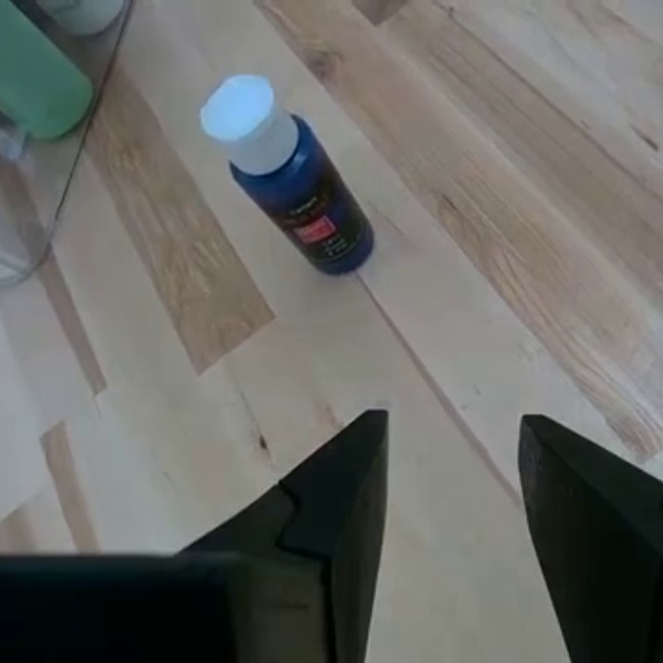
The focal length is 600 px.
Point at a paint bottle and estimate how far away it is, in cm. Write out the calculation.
Position in the image: (286, 175)
Endpoints: (258, 205), (321, 147)
Span in the image = sqrt((321 - 258)^2 + (205 - 147)^2) = 86 px
Physical span: about 3.2 cm
Depth = focal length * physical span / span in the image = 600 * 3.2 / 86 = 22.3 cm
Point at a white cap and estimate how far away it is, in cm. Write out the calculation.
Position in the image: (245, 120)
Endpoints: (219, 86), (286, 163)
Span in the image = sqrt((286 - 219)^2 + (163 - 86)^2) = 102 px
Physical span: about 3.2 cm
Depth = focal length * physical span / span in the image = 600 * 3.2 / 102 = 18.8 cm
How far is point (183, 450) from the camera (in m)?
0.272
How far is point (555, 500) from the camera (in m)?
0.086
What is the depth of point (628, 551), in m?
0.065
